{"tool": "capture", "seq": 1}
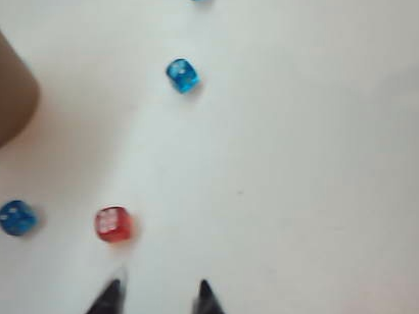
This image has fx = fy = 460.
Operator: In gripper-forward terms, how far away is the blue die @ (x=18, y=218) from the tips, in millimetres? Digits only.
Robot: 90
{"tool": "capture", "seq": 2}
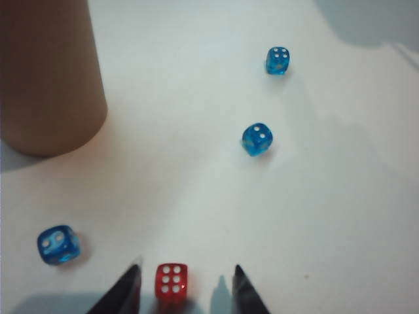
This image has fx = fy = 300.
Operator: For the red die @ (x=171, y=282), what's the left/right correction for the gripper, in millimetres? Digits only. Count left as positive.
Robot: 7
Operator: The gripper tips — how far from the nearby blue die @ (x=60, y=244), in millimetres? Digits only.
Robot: 53
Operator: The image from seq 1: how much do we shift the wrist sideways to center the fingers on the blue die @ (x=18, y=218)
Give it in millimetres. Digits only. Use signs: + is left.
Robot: 73
